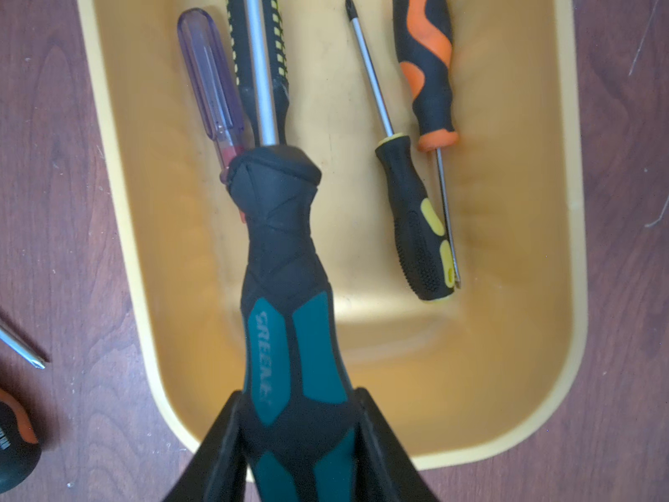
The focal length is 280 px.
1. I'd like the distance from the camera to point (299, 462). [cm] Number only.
6.8
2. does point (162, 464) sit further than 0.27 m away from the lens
Nope
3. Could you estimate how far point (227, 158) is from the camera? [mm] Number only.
138
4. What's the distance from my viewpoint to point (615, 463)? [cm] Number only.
20.1
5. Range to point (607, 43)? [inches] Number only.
6.8
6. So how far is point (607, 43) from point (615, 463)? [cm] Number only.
23.3
